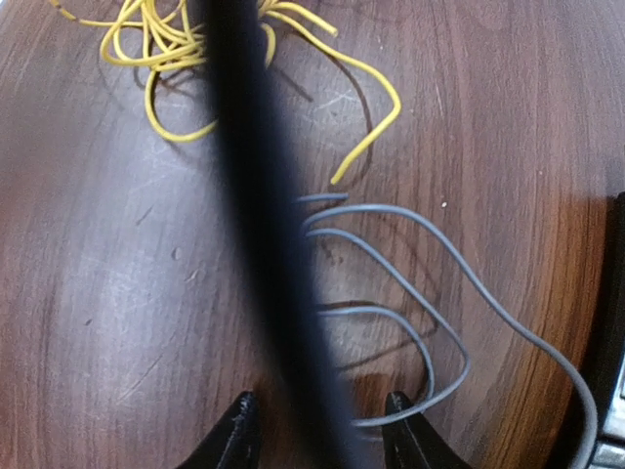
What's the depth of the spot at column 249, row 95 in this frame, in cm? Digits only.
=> 10.4
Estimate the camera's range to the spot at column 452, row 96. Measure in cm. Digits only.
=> 11.4
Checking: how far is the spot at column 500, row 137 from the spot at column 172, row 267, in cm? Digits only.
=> 12.9
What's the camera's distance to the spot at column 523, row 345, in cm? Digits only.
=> 10.7
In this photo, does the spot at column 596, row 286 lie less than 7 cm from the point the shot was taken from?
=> No.
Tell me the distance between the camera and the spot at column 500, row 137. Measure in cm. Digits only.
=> 11.5
